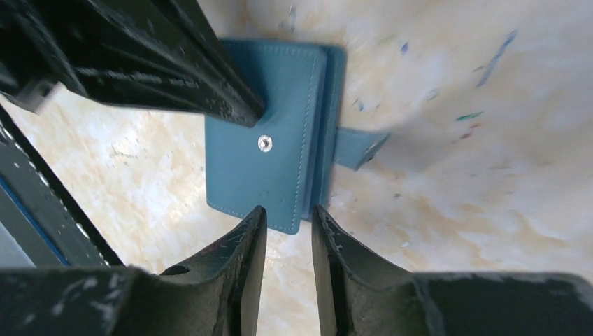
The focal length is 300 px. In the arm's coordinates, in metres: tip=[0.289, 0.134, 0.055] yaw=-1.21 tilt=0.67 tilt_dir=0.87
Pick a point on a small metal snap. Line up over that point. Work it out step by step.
Small metal snap: pixel (264, 141)
Going straight down, the gripper lands at: (303, 196)
Offset right in the picture ≈ -0.022 m
Offset up in the picture ≈ 0.029 m
Picture right, in the arm's axes = (cos(yaw), sin(yaw)) = (cos(-1.21), sin(-1.21)) = (0.353, -0.936)
Picture up, in the arm's axes = (-sin(yaw), cos(yaw)) = (0.936, 0.353)
Move = offset right × picture right + offset up × picture up = -0.022 × (0.353, -0.936) + 0.029 × (0.936, 0.353) = (0.019, 0.031) m
New position = tip + move = (0.289, 0.134) + (0.019, 0.031) = (0.308, 0.165) m
Length of the move = √(0.019² + 0.031²) = 0.036 m
Lined up before moving (within 0.02 m)? 0.036 ≥ 0.02, so no
